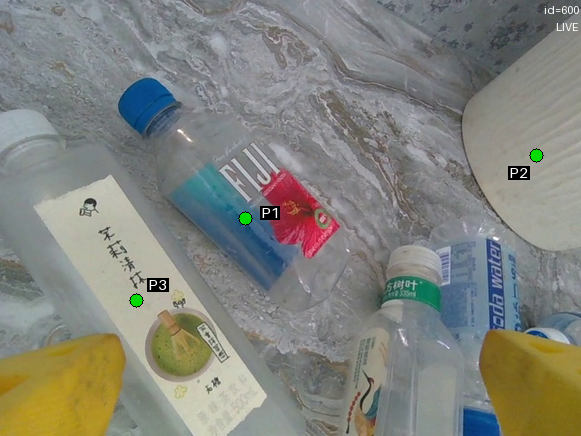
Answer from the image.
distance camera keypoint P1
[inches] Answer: 7.6
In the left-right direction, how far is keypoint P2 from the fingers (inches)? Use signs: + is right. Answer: +8.8
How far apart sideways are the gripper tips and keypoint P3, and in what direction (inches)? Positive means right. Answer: -2.7
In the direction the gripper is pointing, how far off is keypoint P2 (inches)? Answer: 10.3
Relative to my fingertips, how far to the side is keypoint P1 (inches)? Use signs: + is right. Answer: -1.2
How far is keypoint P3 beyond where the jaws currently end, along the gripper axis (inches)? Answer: 1.9
